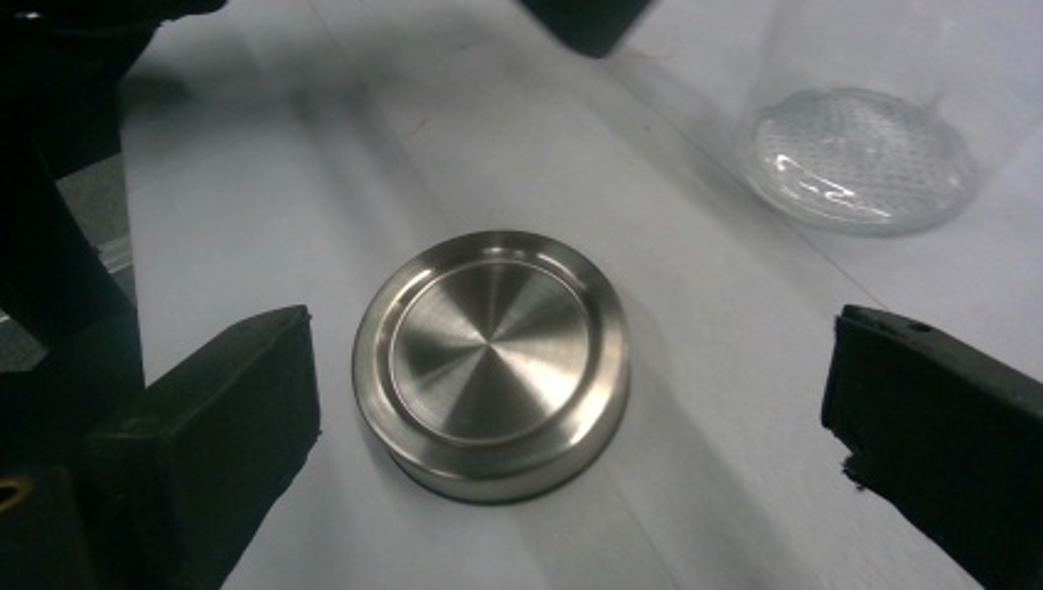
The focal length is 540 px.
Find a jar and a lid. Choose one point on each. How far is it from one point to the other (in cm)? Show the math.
Jar: at (862, 148), depth ≈ 18.3 cm
Lid: at (493, 362), depth ≈ 13.4 cm
Offset in the image plane ≈ 14.1 cm
Depth offset = 18.3 - 13.4 = 4.9 cm
Straight-line distance = √(offset in the image plane² + depth offset²) = √(14.1² + 4.9²) = 14.9 cm
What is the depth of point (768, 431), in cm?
13.4
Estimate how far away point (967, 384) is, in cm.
6.5
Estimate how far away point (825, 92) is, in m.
0.201
